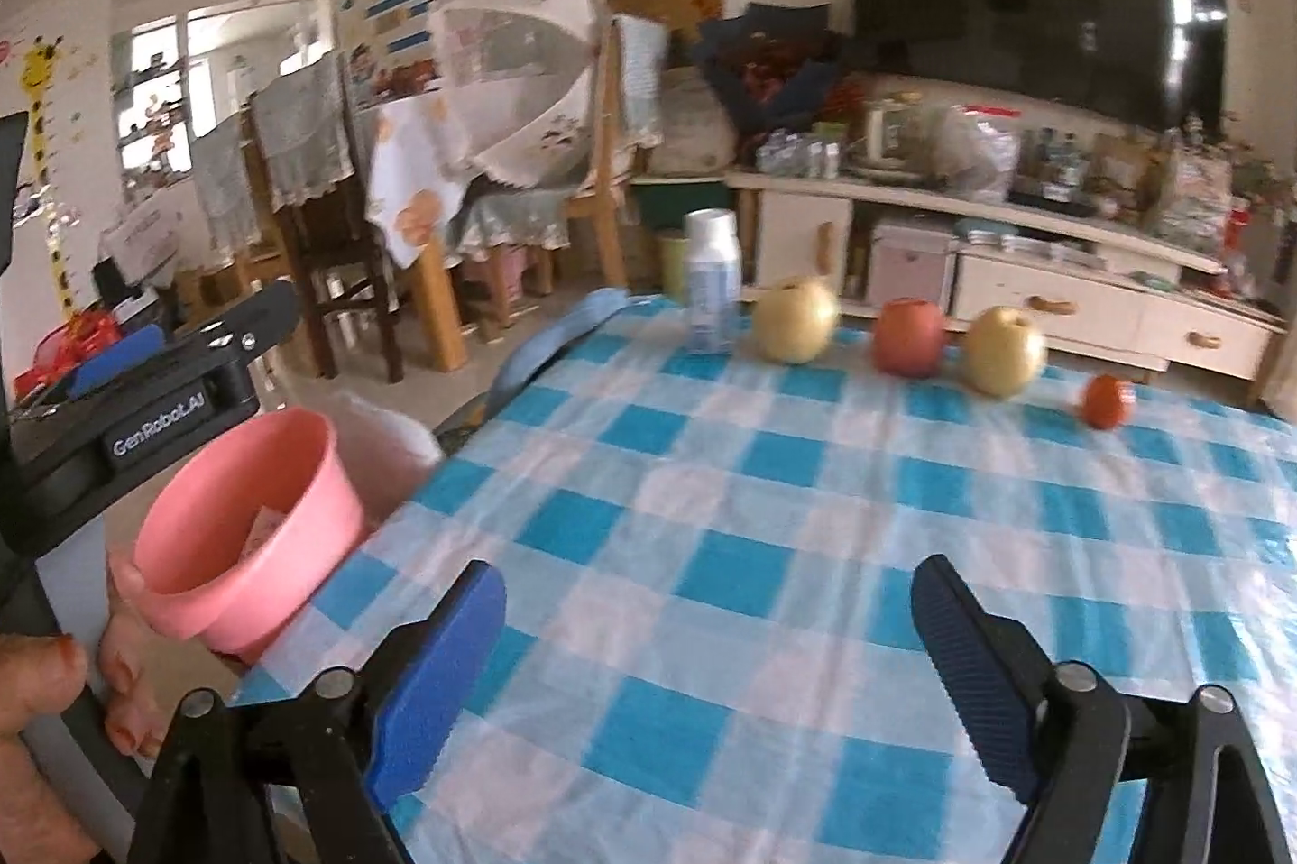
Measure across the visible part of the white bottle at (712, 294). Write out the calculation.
Actual span: about 13.5 cm
Endpoints: (712, 209), (712, 353)
Span in pixels = 353 - 209 = 144 px
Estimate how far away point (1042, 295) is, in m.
1.260
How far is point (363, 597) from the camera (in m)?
0.281
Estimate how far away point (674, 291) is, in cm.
169.0
